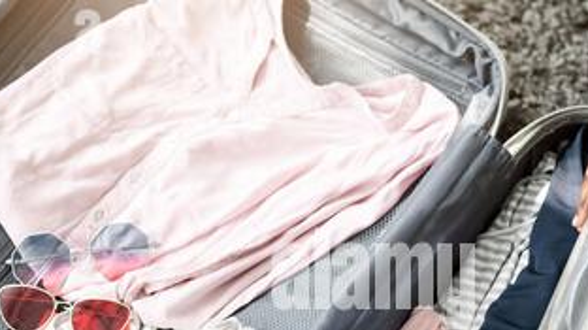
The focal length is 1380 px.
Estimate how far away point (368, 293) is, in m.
1.215
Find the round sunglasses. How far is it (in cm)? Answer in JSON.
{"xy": [63, 259], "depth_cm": 127.5}
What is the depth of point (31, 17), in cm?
138.0
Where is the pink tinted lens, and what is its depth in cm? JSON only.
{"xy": [100, 321], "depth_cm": 124.4}
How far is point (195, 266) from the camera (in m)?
1.257
